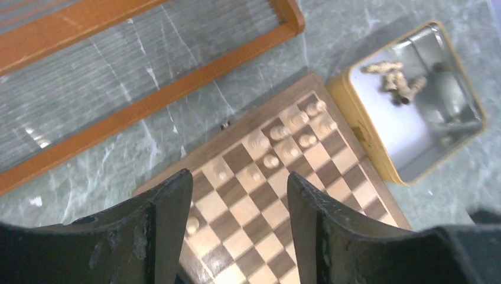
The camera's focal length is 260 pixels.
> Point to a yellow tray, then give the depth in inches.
<413, 126>, 16.2 inches
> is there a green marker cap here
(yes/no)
no
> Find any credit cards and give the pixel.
No credit cards in view, so I can't say.
